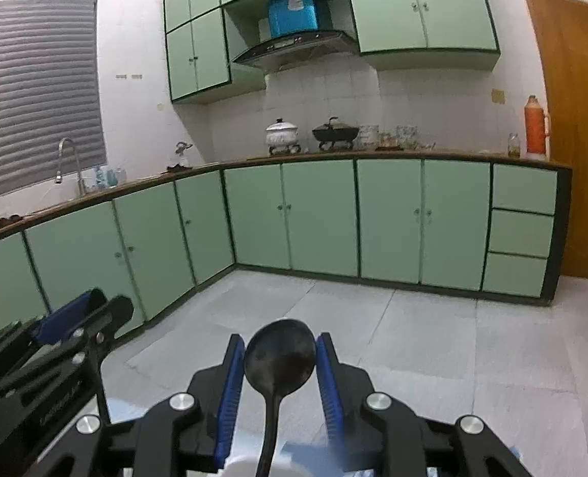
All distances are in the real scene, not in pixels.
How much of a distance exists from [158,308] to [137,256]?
1.101ft

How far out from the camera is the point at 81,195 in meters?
1.583

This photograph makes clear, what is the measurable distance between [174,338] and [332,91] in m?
1.921

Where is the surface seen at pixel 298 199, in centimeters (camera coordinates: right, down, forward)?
(3.0, -23.7, 188.1)

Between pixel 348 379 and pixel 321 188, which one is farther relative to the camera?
pixel 321 188

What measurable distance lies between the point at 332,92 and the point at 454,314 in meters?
1.675

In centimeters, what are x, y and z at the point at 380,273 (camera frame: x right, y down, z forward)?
(50.6, 20.0, 177.6)

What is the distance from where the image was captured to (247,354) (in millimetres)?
111

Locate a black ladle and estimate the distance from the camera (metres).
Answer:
[279, 356], 0.106 metres

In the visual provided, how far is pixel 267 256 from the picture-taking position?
7.024 feet

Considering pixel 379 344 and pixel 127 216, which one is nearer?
pixel 379 344

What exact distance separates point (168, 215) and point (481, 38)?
6.583 feet

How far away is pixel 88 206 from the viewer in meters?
1.245

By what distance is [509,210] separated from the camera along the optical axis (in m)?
1.299

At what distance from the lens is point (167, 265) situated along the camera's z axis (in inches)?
66.99

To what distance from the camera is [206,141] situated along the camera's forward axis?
266.2 cm

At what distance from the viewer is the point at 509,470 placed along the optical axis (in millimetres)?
44

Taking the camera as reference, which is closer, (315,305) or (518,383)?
(518,383)
